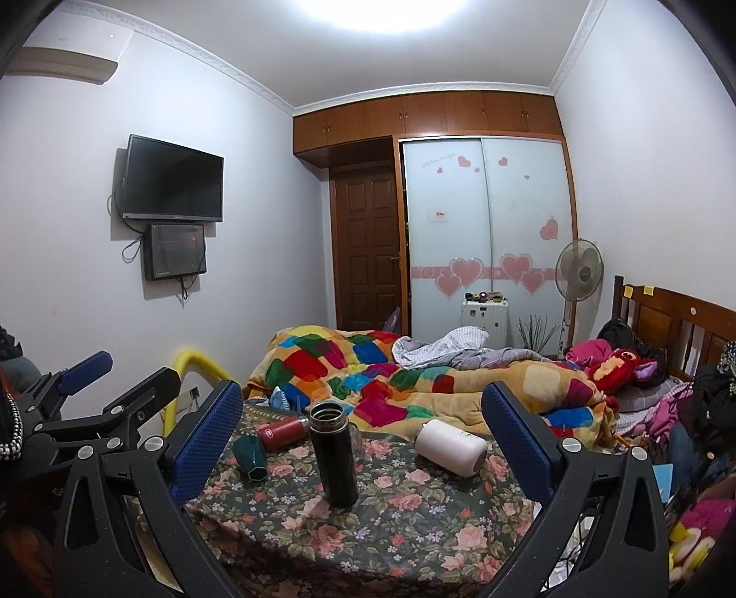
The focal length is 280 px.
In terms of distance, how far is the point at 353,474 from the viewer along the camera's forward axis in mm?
417

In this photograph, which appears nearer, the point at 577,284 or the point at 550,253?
the point at 577,284

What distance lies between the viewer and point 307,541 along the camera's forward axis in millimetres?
340

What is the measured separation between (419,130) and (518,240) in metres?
1.258

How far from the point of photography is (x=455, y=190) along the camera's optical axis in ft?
7.040

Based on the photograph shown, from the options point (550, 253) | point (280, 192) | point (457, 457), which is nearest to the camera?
point (457, 457)

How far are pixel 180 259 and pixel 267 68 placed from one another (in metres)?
1.644

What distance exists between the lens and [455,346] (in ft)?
3.847

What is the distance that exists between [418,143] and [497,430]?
2.573 m

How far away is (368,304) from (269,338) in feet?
4.225

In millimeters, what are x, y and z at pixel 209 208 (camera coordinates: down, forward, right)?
(-581, 1481, -905)

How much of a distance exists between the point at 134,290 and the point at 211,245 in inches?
24.98

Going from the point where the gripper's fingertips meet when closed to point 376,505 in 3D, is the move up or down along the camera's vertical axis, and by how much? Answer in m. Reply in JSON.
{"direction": "down", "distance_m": 0.324}

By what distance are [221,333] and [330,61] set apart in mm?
2187

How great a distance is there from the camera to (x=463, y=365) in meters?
0.997

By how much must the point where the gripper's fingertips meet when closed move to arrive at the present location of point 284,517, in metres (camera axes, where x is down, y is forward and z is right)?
(0.343, 0.260, -0.133)

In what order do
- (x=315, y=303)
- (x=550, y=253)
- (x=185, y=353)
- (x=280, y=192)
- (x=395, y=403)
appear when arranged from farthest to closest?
(x=315, y=303)
(x=280, y=192)
(x=550, y=253)
(x=185, y=353)
(x=395, y=403)

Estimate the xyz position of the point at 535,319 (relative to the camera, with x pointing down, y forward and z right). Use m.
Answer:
(0.123, 2.050, 1.475)

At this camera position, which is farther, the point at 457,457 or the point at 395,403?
the point at 395,403

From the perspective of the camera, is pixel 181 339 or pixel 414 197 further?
pixel 414 197

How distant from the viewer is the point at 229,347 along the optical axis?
70.72 inches

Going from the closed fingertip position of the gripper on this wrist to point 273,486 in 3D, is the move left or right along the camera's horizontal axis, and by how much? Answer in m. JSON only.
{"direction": "left", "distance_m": 0.175}

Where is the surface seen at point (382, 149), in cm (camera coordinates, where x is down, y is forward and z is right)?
(-152.3, 250.1, 23.1)

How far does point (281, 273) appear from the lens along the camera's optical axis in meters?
2.437

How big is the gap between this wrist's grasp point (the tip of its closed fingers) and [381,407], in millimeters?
809

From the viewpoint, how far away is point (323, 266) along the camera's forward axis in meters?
3.245

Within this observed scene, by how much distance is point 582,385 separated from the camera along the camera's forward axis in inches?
26.51
